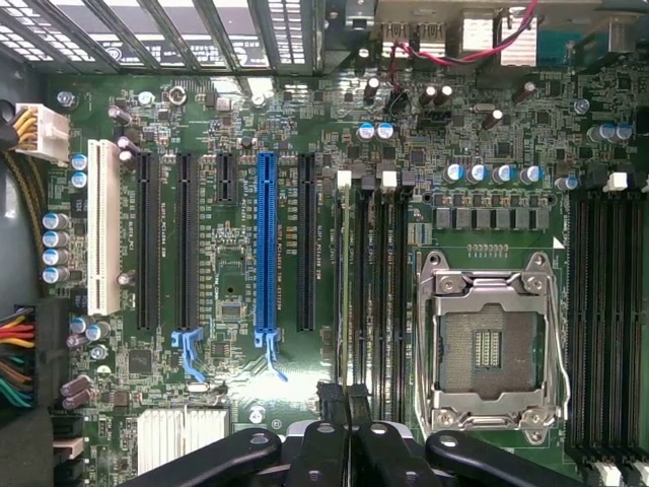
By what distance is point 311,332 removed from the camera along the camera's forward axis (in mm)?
210

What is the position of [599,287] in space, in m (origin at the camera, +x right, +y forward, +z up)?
(0.147, 0.210, -0.021)

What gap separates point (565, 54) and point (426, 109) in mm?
79

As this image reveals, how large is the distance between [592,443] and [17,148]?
32.0cm

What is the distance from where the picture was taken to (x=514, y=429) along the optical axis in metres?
0.211

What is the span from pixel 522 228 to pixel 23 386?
25.3cm

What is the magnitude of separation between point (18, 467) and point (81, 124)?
0.162m

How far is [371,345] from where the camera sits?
209mm

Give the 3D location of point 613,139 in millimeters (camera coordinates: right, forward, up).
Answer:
(152, 208, 57)

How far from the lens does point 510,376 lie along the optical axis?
0.686 ft

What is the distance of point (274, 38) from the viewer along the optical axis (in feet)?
0.559

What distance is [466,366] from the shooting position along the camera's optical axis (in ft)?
0.685

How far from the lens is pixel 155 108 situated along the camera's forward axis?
20.7 cm

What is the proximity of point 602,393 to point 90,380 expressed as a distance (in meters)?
0.272

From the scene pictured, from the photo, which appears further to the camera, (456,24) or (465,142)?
(465,142)

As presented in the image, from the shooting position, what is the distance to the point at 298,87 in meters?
0.208

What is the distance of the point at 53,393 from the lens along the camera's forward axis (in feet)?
0.631

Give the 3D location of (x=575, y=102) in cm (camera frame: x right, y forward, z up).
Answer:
(13.5, 21.1, 7.8)

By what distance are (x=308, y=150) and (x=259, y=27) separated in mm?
64
